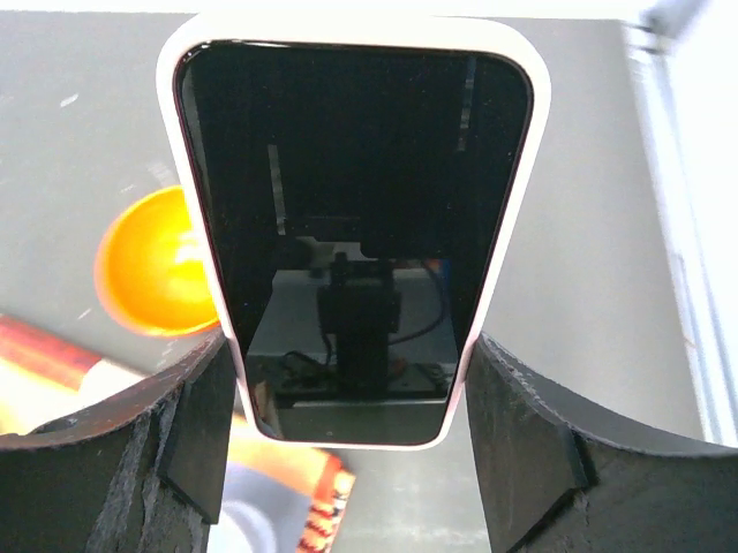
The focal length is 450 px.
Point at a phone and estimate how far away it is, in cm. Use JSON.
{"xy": [354, 149], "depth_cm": 9.7}
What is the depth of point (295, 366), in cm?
14.5
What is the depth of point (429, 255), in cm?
11.6
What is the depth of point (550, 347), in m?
0.346
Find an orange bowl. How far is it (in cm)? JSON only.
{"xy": [150, 273], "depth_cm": 33.7}
